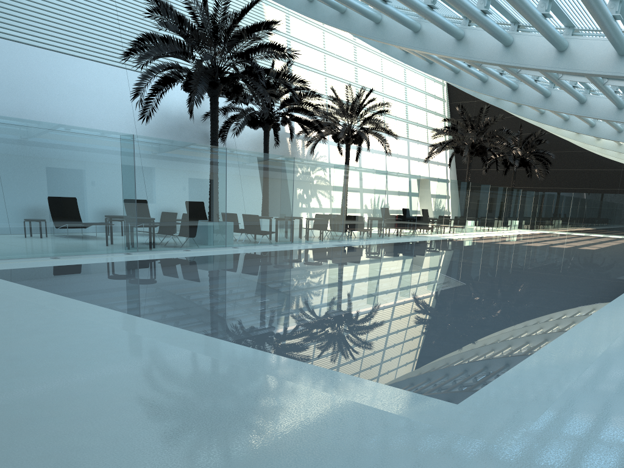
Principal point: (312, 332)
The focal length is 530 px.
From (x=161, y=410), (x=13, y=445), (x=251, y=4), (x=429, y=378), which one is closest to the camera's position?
(x=13, y=445)

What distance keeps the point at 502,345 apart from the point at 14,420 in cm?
458

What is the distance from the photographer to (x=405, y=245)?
62.1ft

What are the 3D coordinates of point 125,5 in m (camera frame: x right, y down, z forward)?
(-6.74, -11.86, 19.23)

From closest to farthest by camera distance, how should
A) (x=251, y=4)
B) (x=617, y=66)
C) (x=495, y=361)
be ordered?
(x=495, y=361), (x=617, y=66), (x=251, y=4)

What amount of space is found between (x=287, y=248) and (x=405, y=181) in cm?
862

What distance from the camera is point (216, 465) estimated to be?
110 inches

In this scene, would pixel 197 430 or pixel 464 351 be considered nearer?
pixel 197 430

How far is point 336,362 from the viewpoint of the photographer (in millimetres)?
4819

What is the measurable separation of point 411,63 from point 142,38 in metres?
8.33

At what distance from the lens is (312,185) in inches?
681

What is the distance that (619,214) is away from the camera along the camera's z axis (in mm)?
34343

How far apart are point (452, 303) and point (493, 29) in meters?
4.68

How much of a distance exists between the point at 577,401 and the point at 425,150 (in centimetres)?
3681

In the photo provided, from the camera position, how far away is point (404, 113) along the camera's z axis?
35.4 m

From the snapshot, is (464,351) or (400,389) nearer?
(400,389)

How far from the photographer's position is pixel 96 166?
11439mm

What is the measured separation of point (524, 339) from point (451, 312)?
4.83 ft

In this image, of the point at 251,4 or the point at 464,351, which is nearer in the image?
the point at 464,351

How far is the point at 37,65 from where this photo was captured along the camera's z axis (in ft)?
54.8

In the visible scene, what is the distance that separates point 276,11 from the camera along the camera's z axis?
2572cm

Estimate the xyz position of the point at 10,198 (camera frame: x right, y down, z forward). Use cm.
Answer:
(-580, -257, 1020)

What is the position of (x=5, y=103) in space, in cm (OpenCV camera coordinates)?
(-918, -687, 1590)
